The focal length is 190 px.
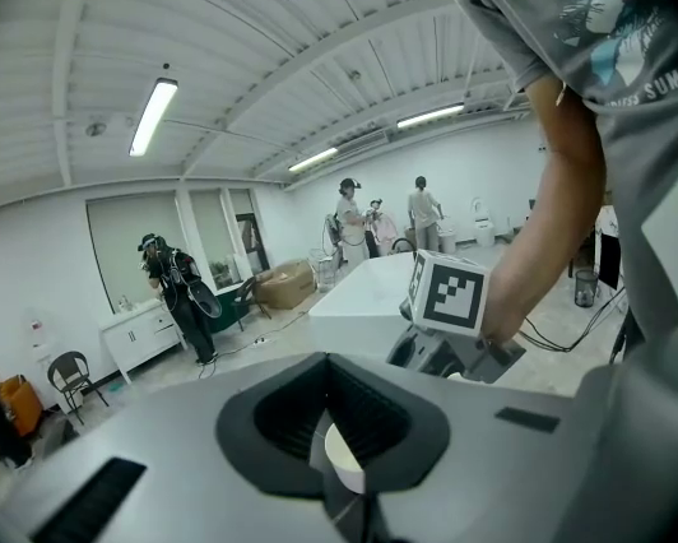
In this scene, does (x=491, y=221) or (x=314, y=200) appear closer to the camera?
(x=491, y=221)

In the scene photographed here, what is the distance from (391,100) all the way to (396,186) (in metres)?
1.808

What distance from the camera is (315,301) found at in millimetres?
3003

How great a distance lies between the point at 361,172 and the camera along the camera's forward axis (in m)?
3.998

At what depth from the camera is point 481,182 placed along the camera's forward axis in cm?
328.2

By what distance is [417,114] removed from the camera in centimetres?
248.6

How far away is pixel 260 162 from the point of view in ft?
11.183

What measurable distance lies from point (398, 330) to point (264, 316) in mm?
2351

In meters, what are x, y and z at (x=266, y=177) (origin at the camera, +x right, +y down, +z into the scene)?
(-1.592, -2.100, 3.837)

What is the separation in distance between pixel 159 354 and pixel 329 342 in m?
2.794

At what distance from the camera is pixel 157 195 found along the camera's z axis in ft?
7.318

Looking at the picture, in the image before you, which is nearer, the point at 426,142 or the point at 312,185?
the point at 426,142

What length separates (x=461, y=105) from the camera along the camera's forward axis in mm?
2134

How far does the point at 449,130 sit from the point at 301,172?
3.403m

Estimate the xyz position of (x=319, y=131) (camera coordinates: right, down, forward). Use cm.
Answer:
(-31.6, -244.6, 288.7)

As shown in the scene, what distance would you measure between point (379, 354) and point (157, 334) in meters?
2.790

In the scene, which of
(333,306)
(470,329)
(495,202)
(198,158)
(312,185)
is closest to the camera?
(470,329)

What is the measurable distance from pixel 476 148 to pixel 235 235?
5.271 metres

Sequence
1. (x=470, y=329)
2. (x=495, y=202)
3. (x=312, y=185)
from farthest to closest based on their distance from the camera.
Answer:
(x=312, y=185) > (x=495, y=202) > (x=470, y=329)

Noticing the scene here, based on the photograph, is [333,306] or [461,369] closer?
[461,369]

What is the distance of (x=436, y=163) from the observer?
11.375 ft

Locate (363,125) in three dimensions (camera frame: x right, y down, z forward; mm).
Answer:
(490, -2652, 2975)

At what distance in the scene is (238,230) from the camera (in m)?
3.619
